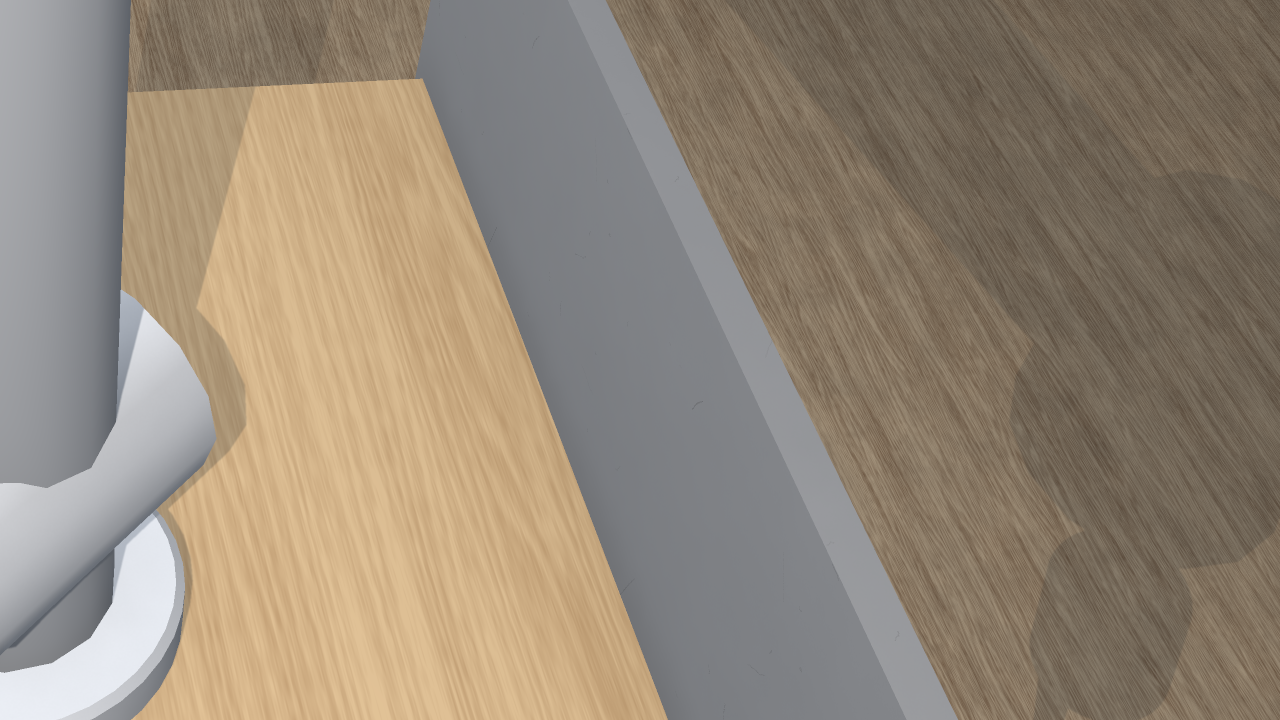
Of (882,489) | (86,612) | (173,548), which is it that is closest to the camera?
(86,612)

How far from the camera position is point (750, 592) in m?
0.67

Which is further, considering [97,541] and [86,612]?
[86,612]

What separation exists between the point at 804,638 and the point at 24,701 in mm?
324

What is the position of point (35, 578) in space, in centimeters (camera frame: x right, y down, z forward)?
(-21.9, 7.9, 57.3)

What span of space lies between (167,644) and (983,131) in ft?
5.55

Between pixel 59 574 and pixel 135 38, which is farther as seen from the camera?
pixel 135 38

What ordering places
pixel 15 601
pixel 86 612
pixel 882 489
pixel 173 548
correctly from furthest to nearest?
pixel 882 489 → pixel 173 548 → pixel 86 612 → pixel 15 601

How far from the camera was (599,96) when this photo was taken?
75.5 centimetres

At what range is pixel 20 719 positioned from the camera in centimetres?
65.2

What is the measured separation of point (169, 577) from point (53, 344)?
22.4 cm

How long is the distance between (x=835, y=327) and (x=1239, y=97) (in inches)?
36.50

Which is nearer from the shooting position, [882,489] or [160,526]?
[160,526]

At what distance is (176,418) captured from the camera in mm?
615

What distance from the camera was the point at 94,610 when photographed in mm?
670

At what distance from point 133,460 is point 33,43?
0.23m

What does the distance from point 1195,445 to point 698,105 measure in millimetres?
750

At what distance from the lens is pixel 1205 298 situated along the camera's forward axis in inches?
81.82

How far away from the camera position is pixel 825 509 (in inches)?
24.43

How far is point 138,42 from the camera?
1.86 m

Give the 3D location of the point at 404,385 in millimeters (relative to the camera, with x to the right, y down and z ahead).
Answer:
(-127, 14, 852)

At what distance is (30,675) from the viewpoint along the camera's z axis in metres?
0.66

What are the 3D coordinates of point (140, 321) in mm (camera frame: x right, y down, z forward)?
(-192, -15, 609)
